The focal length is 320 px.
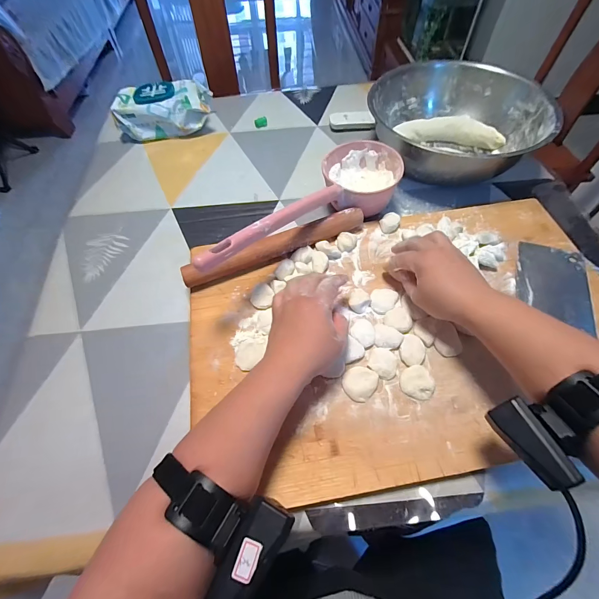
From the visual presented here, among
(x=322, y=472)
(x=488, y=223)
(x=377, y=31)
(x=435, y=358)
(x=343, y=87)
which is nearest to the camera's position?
(x=322, y=472)

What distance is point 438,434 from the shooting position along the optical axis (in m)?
0.34

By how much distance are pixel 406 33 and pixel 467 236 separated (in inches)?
93.43

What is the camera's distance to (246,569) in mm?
222

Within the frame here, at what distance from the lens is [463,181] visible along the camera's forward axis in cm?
54.0

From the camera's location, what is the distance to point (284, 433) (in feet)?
1.11

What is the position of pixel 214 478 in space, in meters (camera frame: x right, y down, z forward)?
(-0.066, 0.138, 0.245)

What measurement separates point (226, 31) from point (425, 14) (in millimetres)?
1453

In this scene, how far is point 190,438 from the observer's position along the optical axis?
10.93 inches

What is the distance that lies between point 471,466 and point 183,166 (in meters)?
0.66

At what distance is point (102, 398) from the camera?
1.219ft

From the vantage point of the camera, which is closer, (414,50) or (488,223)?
(488,223)

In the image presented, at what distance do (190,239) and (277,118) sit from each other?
38.2 centimetres

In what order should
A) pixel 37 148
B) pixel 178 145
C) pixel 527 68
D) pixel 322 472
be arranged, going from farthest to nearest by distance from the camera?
pixel 37 148 → pixel 527 68 → pixel 178 145 → pixel 322 472

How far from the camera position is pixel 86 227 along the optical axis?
0.52 meters

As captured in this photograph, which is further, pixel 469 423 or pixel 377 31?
pixel 377 31

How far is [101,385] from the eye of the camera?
14.67 inches

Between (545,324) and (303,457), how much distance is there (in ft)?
0.86

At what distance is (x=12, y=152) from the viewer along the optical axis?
179.1 cm

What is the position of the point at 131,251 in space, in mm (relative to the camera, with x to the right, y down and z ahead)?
(-268, -77, 506)

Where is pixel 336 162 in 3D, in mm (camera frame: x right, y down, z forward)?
(61, -228, 525)

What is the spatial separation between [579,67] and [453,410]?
1.38 meters

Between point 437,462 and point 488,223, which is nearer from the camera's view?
point 437,462
